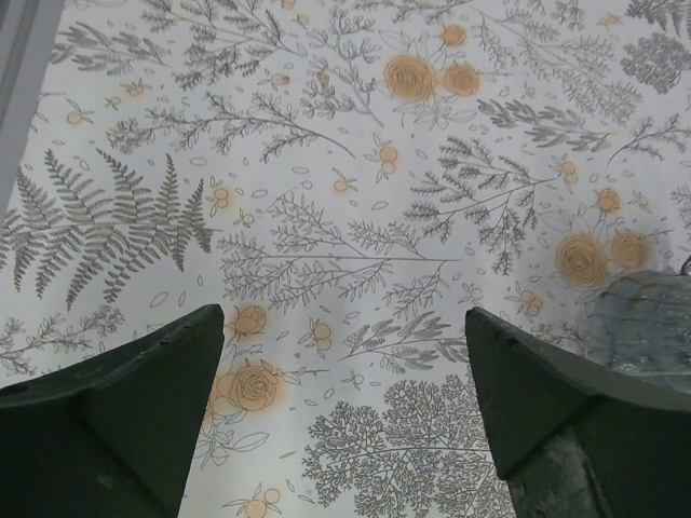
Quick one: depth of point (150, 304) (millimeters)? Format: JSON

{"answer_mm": 251}

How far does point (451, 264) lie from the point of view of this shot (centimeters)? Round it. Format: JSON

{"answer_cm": 28}

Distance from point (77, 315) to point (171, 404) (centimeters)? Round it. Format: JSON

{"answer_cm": 18}

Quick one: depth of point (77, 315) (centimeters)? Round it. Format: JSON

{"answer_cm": 24}

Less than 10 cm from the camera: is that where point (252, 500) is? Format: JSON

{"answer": false}

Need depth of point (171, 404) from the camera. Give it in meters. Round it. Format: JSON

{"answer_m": 0.11}

